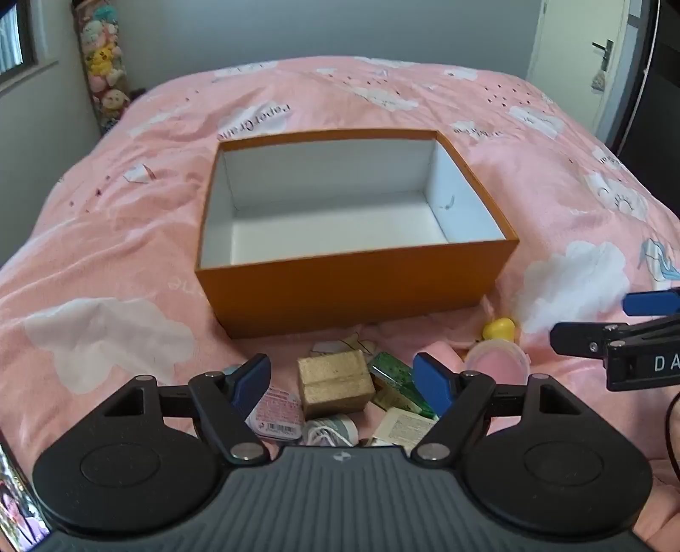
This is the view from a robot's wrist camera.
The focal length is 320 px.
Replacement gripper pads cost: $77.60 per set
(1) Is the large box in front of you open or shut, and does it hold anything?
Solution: It is open and looks empty.
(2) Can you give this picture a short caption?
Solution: A robot gripper faces an assortment of small items and a box on a pink bed cover.
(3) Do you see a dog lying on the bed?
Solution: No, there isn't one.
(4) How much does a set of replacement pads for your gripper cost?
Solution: A set of replacement gripper pads costs $77.60.
(5) What is the distance between the spot at pixel x=248, y=198 and the gold block at x=334, y=384, measured point to point in inches? Round it. Digits only.
Solution: 12
(6) Give the 3D distance separating the open orange box at x=357, y=289 and the green bottle at x=399, y=382. [inches] Round it. Digits only.
Solution: 4
(7) For this photo, is the green bottle at x=399, y=382 or the spot at pixel x=103, y=165 closer to the camera?
Solution: green bottle at x=399, y=382
